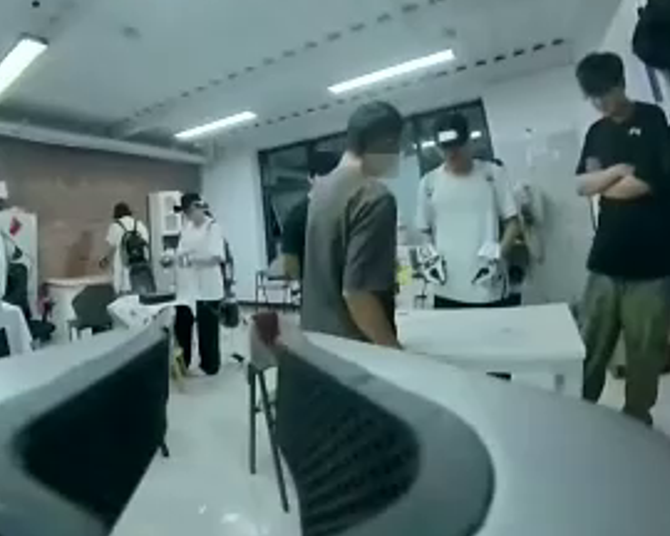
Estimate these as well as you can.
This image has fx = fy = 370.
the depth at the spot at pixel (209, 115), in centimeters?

403.5 cm

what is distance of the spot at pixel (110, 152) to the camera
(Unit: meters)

4.376 m

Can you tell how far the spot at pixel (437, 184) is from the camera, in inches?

75.1 in

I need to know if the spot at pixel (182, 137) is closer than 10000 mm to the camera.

yep

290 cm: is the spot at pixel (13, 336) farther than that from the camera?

nope

